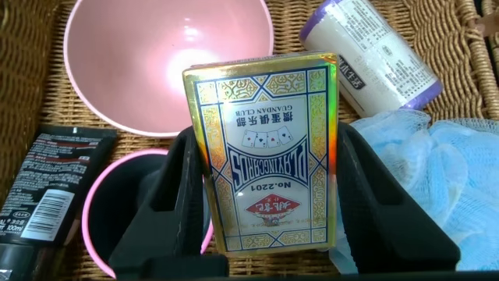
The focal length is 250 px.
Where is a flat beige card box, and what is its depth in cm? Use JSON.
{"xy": [265, 152], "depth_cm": 11.2}
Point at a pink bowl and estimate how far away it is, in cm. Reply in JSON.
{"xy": [168, 54], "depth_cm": 24.6}
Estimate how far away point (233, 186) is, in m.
0.12
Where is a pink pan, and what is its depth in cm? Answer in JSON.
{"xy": [117, 204], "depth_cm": 19.6}
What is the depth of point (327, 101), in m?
0.10
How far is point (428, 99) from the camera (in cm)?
19.1
